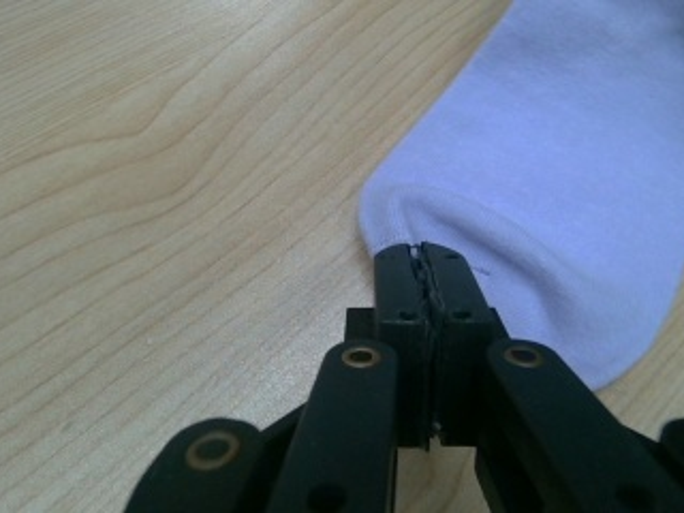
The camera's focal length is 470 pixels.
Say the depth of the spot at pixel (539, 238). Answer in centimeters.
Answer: Around 10.3 centimeters
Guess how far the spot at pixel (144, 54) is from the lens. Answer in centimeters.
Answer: Around 15.2 centimeters
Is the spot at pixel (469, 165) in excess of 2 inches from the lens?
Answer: Yes
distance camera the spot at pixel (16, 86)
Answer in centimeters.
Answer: Around 14.7 centimeters
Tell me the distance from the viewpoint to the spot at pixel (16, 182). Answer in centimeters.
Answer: Around 13.3 centimeters
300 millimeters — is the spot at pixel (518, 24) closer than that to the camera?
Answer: Yes
